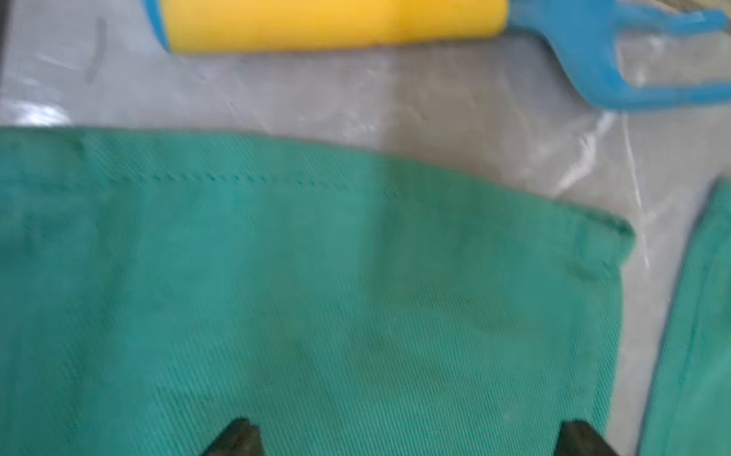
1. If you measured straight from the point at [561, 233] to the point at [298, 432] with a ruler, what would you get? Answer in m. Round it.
0.12 m
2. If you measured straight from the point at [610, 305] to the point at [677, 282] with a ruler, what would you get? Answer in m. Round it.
0.04 m
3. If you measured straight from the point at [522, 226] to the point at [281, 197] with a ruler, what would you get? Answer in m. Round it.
0.09 m
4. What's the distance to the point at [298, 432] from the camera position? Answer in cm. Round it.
15 cm
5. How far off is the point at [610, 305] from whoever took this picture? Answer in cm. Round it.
18 cm
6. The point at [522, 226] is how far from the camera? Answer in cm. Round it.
16 cm
